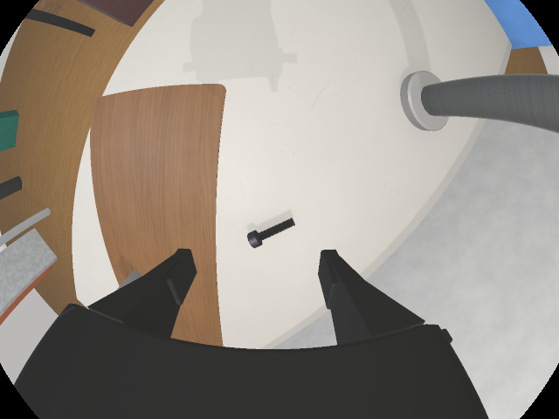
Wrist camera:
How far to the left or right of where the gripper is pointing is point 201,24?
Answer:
Looks like 9.0 centimeters left.
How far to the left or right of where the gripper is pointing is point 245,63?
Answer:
Looks like 2.7 centimeters left.
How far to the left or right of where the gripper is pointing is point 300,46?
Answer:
Looks like 4.0 centimeters right.
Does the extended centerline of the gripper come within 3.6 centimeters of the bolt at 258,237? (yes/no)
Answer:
No.
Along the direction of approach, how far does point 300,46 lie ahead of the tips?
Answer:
Looks like 17.9 centimeters.
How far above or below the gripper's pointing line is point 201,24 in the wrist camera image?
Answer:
Roughly 22.1 centimeters up.
